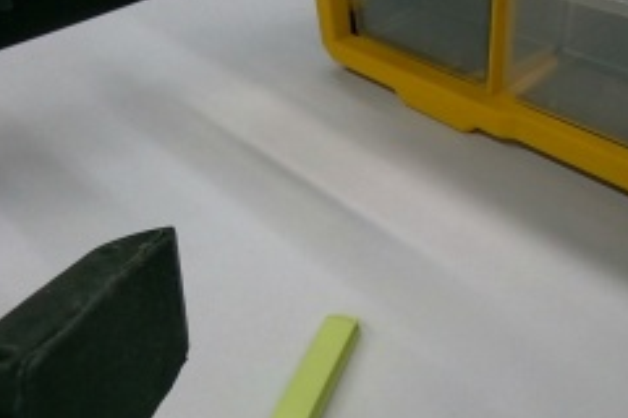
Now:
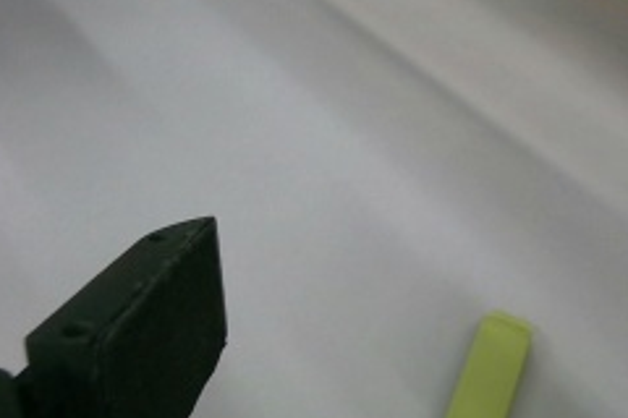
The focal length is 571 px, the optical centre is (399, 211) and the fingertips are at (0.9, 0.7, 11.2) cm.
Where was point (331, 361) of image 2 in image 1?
[233, 353]
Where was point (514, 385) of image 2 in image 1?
[342, 347]
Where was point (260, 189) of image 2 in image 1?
[196, 258]
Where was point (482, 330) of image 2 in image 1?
[326, 322]
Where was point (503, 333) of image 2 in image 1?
[338, 322]
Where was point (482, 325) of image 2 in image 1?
[327, 320]
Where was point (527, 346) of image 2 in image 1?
[353, 328]
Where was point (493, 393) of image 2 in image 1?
[328, 352]
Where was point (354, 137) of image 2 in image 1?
[261, 224]
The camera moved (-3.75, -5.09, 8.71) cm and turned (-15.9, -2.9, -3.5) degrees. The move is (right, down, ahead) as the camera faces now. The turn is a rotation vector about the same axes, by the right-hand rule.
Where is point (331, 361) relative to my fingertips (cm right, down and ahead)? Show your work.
Same point in image 1: (233, 353)
Lens distortion: small
With the camera's turn undone = (233, 353) rotated by (15.9, 2.9, 3.5) degrees = (265, 182)
Parallax in y = 182 - 361 = -179 px
Pixels from centre = 182 - 211 = -29 px
Depth = (focal length * move down - pixels from centre * move ahead) / parallax = (571 * (-5.09) - (-29) * 8.71) / (-179) = (-2906.39 - (-252.59)) / (-179) = -2653.8 / (-179) = 14.8 cm
Right of the camera = (x - centre x) * depth / focal length = (331 - 399) * 14.8 / 571 = -1.8 cm
Down from the camera = (y - centre y) * depth / focal length = (361 - 211) * 14.8 / 571 = 3.9 cm
From the fingertips = (right, down, depth) - fingertips = (-1.8, 3.9, 14.8) - (0.9, 0.7, 11.2) = (-2.7, 3.2, 3.6) cm
Would the fingertips close on that exact spot? no
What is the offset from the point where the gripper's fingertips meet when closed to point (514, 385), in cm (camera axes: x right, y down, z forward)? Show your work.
Same point in image 1: (342, 347)
Lens distortion: small
With the camera's turn undone = (342, 347) rotated by (15.9, 2.9, 3.5) degrees = (369, 183)
Parallax in y = 183 - 385 = -202 px
Pixels from centre = 183 - 211 = -28 px
Depth = (focal length * move down - pixels from centre * move ahead) / parallax = (571 * (-5.09) - (-28) * 8.71) / (-202) = (-2906.39 - (-243.88)) / (-202) = -2662.51 / (-202) = 13.2 cm
Right of the camera = (x - centre x) * depth / focal length = (514 - 399) * 13.2 / 571 = 2.7 cm
Down from the camera = (y - centre y) * depth / focal length = (385 - 211) * 13.2 / 571 = 4.0 cm
From the fingertips = (right, down, depth) - fingertips = (2.7, 4.0, 13.2) - (0.9, 0.7, 11.2) = (1.8, 3.3, 2.0) cm
Would the fingertips close on that exact spot? no
